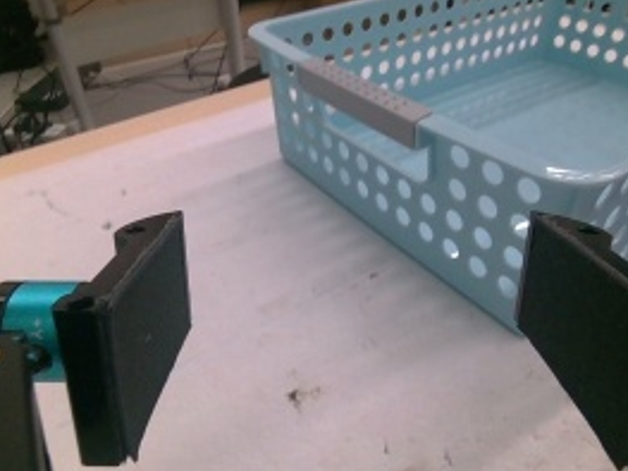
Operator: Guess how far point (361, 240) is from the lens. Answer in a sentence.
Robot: Seen from the camera, point (361, 240) lies at a depth of 11 inches.
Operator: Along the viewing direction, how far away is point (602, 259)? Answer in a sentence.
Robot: Point (602, 259) lies at roughly 3 inches from the camera.
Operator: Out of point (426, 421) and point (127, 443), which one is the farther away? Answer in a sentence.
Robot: Of the two, point (426, 421) and point (127, 443), the farther is point (426, 421).
